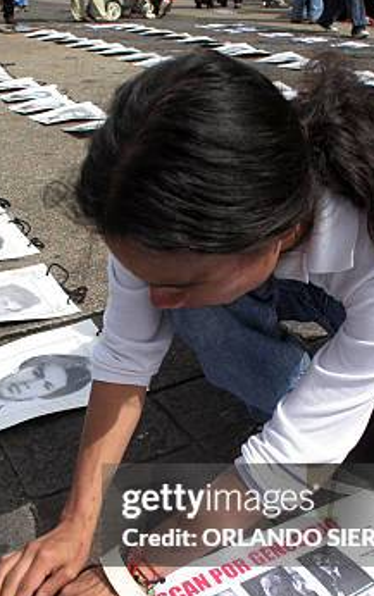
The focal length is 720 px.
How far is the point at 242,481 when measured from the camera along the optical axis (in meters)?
1.05

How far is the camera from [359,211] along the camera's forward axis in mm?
975

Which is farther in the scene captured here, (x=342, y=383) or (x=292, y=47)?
(x=292, y=47)

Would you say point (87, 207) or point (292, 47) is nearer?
point (87, 207)

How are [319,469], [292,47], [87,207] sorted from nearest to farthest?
[87,207]
[319,469]
[292,47]

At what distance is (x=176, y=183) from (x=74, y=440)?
0.94 m

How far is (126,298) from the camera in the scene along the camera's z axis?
3.62 ft

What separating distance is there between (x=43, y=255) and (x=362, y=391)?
1.62m

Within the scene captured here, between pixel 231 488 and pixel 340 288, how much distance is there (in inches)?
13.3

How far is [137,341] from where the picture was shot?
3.80 ft

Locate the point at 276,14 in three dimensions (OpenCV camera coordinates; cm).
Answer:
(117, -368, 964)

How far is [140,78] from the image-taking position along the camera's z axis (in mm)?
863

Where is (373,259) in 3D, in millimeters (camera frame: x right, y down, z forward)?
(255, -52, 992)

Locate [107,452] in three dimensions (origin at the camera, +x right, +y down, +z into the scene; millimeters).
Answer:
(-130, 254, 1179)

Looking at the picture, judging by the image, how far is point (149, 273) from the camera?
0.86 meters

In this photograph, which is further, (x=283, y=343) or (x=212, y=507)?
(x=283, y=343)

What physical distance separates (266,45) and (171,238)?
6.14m

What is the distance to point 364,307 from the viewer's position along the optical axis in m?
1.00

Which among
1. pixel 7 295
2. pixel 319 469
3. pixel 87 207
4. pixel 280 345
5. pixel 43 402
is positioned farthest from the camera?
pixel 7 295

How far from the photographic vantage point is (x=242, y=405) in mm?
1634

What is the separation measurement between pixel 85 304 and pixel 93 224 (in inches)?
49.8

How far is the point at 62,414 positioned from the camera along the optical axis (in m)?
1.64

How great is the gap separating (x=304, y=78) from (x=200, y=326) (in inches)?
17.8
